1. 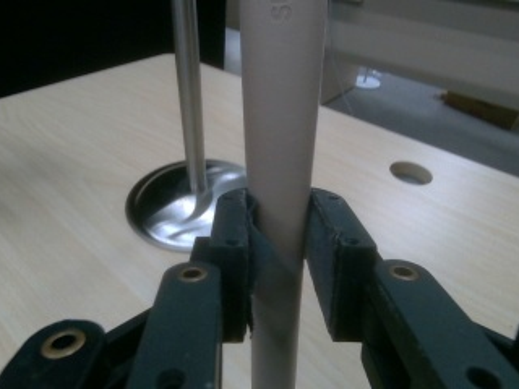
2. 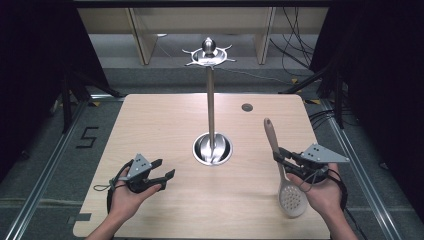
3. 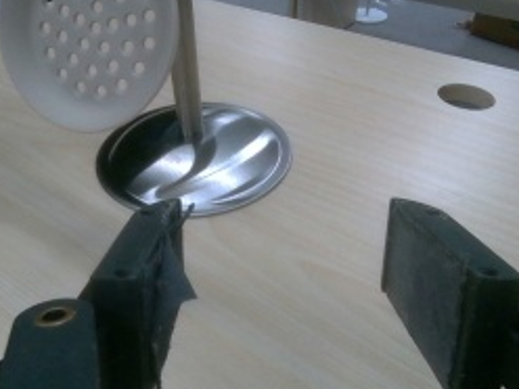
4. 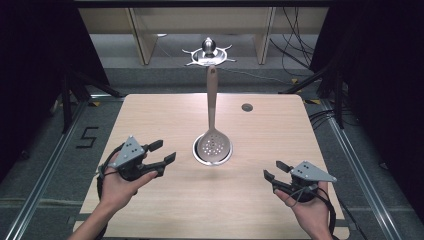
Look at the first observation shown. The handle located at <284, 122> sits 80 millimeters from the camera.
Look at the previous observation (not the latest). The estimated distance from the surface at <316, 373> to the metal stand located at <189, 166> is 174 millimeters.
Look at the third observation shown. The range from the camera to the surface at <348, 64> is 471 millimeters.
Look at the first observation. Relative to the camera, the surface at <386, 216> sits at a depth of 364 millimeters.
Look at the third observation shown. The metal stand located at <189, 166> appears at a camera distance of 331 millimeters.
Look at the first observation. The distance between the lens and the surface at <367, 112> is 1993 millimeters.
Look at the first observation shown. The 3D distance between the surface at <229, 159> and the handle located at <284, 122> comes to 354 millimeters.
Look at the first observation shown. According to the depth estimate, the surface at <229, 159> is 430 millimeters from the camera.
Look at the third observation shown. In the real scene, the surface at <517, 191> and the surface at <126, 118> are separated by 263 millimeters, point to point.
